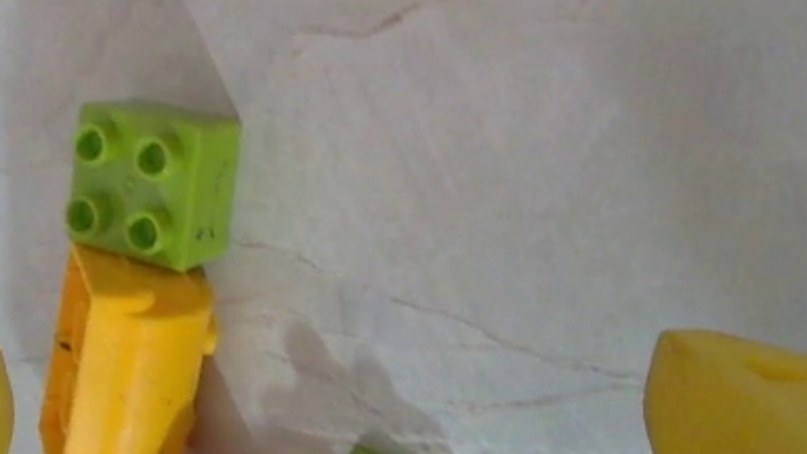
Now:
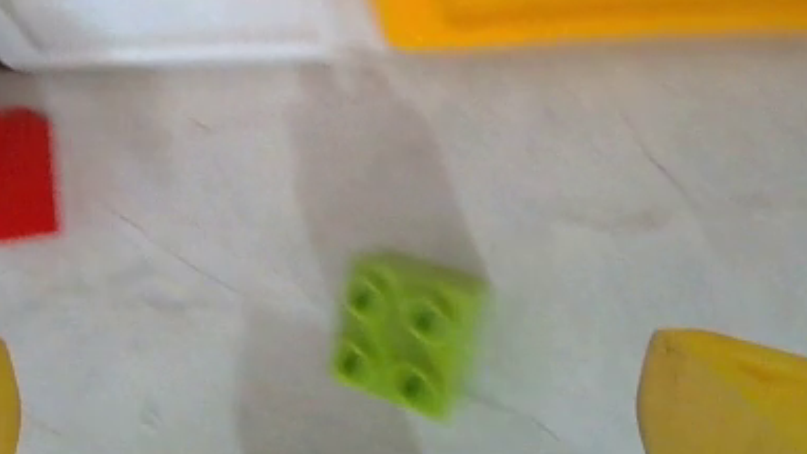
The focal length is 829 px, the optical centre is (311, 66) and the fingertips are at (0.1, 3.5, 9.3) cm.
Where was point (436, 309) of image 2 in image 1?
[162, 145]
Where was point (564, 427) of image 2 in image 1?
[325, 257]
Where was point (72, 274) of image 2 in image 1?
out of view
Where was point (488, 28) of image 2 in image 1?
out of view
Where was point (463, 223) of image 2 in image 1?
[206, 52]
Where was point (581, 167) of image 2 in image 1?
out of view
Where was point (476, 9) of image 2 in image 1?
out of view
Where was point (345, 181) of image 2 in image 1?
[86, 23]
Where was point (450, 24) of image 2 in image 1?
out of view
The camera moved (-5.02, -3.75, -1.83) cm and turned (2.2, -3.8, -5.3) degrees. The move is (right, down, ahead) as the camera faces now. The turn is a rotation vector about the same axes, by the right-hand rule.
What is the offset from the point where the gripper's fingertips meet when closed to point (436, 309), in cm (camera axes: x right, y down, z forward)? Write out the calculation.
Match in image 1: (162, 145)
Lens distortion: small
Without the rotation = (162, 145) rotated by (-2.2, 3.8, 5.3) degrees = (210, 165)
Shift in x = 210 - 436 = -226 px
Pixels from centre = 210 - 311 = -101 px
Depth = (focal length · move right - pixels from centre · move ahead) / shift = (829 · (-5.02) - (-101) · (-1.83)) / (-226) = (-4161.58 - 184.83) / (-226) = -4346.41 / (-226) = 19.2 cm
Right of the camera = (x - centre x) · depth / focal length = (436 - 311) · 19.2 / 829 = 2.9 cm
Down from the camera = (y - centre y) · depth / focal length = (309 - 66) · 19.2 / 829 = 5.6 cm
Offset = (right, down, depth) - fingertips = (2.9, 5.6, 19.2) - (0.1, 3.5, 9.3) = (2.8, 2.1, 9.9) cm
Between the fingers? no
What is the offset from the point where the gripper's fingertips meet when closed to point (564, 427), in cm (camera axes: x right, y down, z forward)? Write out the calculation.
Match in image 1: (325, 257)
Lens distortion: small
Without the rotation = (325, 257) rotated by (-2.2, 3.8, 5.3) degrees = (361, 294)
Shift in x = 361 - 564 = -203 px
Pixels from centre = 361 - 311 = 50 px
Depth = (focal length · move right - pixels from centre · move ahead) / shift = (829 · (-5.02) - 50 · (-1.83)) / (-203) = (-4161.58 - (-91.5)) / (-203) = -4070.08 / (-203) = 20.0 cm
Right of the camera = (x - centre x) · depth / focal length = (564 - 311) · 20.0 / 829 = 6.1 cm
Down from the camera = (y - centre y) · depth / focal length = (427 - 66) · 20.0 / 829 = 8.7 cm
Offset = (right, down, depth) - fingertips = (6.1, 8.7, 20.0) - (0.1, 3.5, 9.3) = (6.0, 5.2, 10.7) cm
Between the fingers? no
